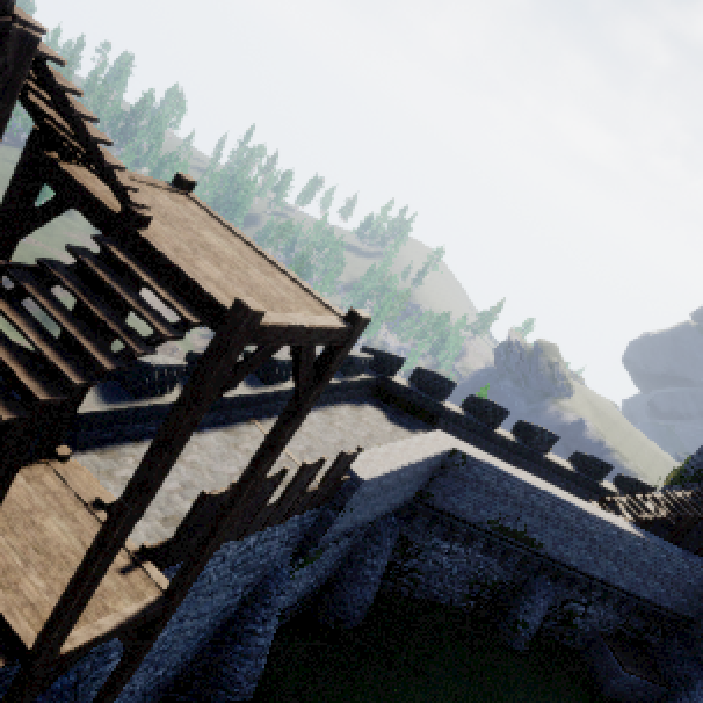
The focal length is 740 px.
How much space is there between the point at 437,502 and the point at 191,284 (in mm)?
22127

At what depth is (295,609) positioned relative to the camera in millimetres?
27728

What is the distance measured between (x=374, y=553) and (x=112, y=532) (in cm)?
2074

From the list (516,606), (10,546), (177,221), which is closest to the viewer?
(177,221)

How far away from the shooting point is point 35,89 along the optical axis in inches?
314

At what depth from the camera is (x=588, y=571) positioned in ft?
106

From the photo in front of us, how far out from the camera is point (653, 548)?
1283 inches

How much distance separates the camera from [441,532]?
3034 cm

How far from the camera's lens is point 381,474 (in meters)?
21.8

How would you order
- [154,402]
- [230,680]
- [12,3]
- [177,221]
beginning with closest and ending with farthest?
[12,3] < [177,221] < [154,402] < [230,680]

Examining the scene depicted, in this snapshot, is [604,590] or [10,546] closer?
[10,546]

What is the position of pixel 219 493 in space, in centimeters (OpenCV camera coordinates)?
(-260, 277, 1402)

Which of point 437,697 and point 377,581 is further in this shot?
point 377,581

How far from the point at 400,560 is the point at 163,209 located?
910 inches

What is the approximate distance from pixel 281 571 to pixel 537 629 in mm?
16055

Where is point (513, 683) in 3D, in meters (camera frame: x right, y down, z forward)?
(6.42, 13.44, 29.82)

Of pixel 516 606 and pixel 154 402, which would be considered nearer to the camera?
pixel 154 402

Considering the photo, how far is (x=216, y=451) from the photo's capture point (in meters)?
19.3

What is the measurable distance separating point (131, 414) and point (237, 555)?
4.38 metres

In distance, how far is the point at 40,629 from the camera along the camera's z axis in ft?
33.5

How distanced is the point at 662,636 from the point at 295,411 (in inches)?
1259

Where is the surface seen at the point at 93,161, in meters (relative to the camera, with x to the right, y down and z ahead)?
(-2.84, -2.06, 8.02)

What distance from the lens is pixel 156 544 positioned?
13298 millimetres
